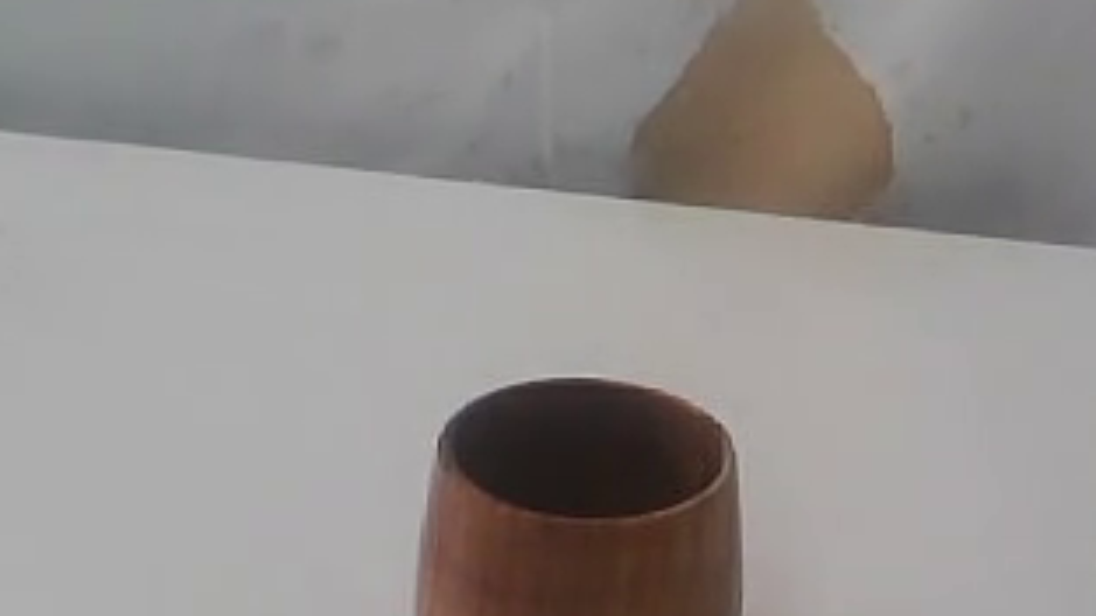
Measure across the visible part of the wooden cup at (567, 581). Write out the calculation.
Actual span ≈ 6.8 cm
Endpoints: (418, 581), (740, 581)
Span in pixels = 740 - 418 = 322 px
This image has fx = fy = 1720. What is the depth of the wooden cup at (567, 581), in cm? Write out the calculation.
Depth = focal length · actual span / span in pixels = 1720 · 6.8 / 322 = 36.3 cm
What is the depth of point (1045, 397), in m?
0.61
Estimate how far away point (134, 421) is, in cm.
51.6
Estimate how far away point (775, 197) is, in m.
0.76
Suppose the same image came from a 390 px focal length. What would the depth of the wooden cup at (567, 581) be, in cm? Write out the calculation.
Depth = focal length · actual span / span in pixels = 390 · 6.8 / 322 = 8.2 cm
